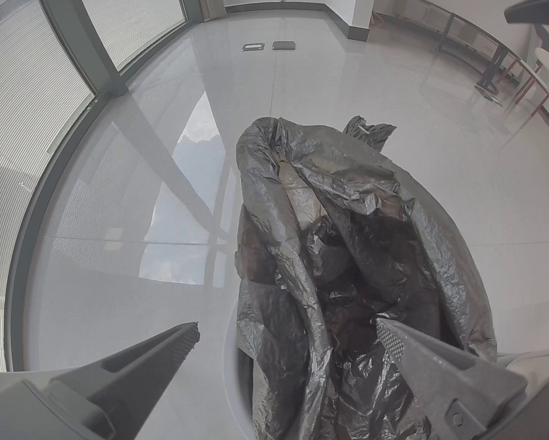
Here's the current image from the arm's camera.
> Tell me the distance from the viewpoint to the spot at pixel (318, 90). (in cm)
60.6 cm
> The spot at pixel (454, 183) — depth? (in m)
0.424 m
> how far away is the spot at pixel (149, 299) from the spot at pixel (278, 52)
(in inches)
44.2 in
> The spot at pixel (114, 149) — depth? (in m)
0.546 m
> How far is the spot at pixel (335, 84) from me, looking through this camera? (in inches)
24.7 in
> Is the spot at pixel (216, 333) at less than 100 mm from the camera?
no
